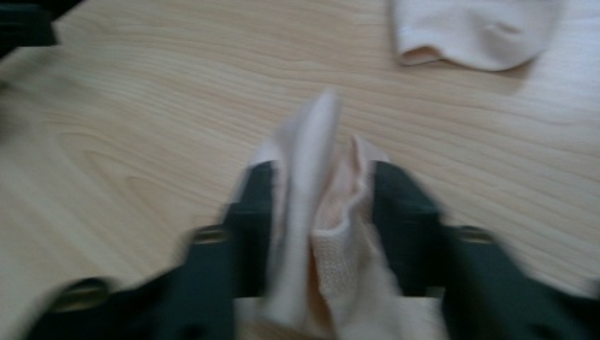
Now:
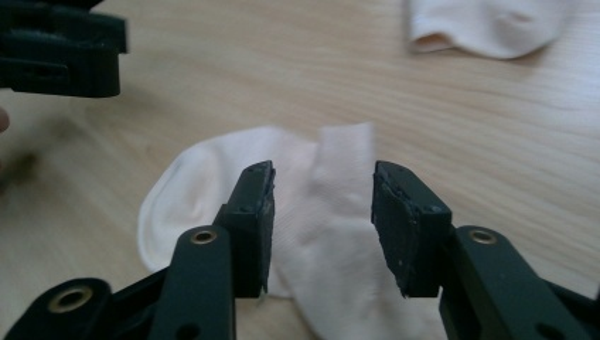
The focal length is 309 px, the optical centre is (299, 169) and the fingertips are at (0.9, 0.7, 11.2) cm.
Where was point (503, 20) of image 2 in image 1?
[490, 31]
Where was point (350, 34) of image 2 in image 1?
[335, 46]
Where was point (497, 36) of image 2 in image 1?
[485, 47]
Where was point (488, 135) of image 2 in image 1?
[483, 154]
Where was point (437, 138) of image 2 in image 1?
[432, 159]
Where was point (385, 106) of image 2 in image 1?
[376, 125]
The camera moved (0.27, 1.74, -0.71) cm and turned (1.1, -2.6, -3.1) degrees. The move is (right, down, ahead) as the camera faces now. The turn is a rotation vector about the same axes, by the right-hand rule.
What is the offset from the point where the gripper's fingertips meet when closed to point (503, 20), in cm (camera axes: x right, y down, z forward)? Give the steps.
In image 1: (490, 31)
Lens distortion: small
Corrected for the turn = (490, 31) rotated by (-1.1, 2.6, 3.1) degrees = (516, 45)
Disparity in y = 45 - 20 = 25 px
Pixels from centre = 45 - 169 = -124 px
Depth = (focal length * move down - pixels from centre * move ahead) / disparity = (309 * 1.74 - (-124) * (-0.71)) / 25 = (537.66 - 88.04) / 25 = 449.62 / 25 = 18.0 cm
Right of the camera: about 12.0 cm
Down from the camera: about -8.8 cm
Offset = (right, down, depth) - fingertips = (12.0, -8.8, 18.0) - (0.9, 0.7, 11.2) = (11.1, -9.5, 6.8) cm
Would the fingertips close on that exact spot? no
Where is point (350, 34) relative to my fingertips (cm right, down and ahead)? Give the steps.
In image 1: (335, 46)
Lens distortion: small
Corrected for the turn = (335, 46) rotated by (-1.1, 2.6, 3.1) degrees = (355, 55)
Disparity in y = 55 - 34 = 21 px
Pixels from centre = 55 - 169 = -114 px
Depth = (focal length * move down - pixels from centre * move ahead) / disparity = (309 * 1.74 - (-114) * (-0.71)) / 21 = (537.66 - 80.94) / 21 = 456.72 / 21 = 21.7 cm
Right of the camera = (x - centre x) * depth / focal length = (350 - 299) * 21.7 / 309 = 3.6 cm
Down from the camera = (y - centre y) * depth / focal length = (34 - 169) * 21.7 / 309 = -9.5 cm
Offset = (right, down, depth) - fingertips = (3.6, -9.5, 21.7) - (0.9, 0.7, 11.2) = (2.7, -10.2, 10.5) cm
Would the fingertips close on that exact spot? no
